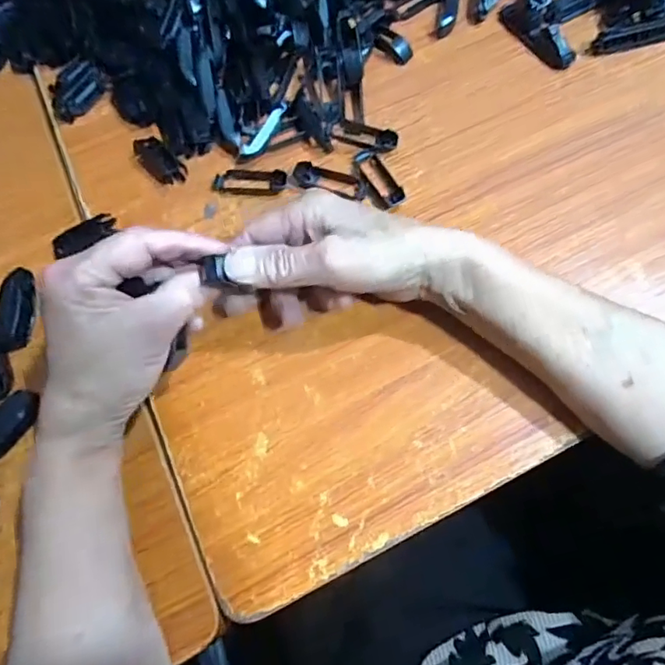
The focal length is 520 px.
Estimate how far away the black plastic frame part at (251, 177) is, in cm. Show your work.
Edge pixels: (213, 181), (287, 183)
Actual size ~ 5.6 cm
Apparent size = sqrt((287 - 213)**2 + (183 - 181)**2) = 74 px
Distance = focal length * actual size / apparent size = 520 * 5.6 / 74 = 39.4 cm
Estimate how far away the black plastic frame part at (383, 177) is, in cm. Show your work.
Edge pixels: (356, 153), (396, 206)
Actual size ~ 5.0 cm
Apparent size = sqrt((396 - 356)**2 + (206 - 153)**2) = 66 px
Distance = focal length * actual size / apparent size = 520 * 5.0 / 66 = 39.4 cm
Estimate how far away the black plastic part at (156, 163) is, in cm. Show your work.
Edge pixels: (138, 139), (179, 182)
Actual size ~ 4.6 cm
Apparent size = sqrt((179 - 138)**2 + (182 - 139)**2) = 59 px
Distance = focal length * actual size / apparent size = 520 * 4.6 / 59 = 40.5 cm
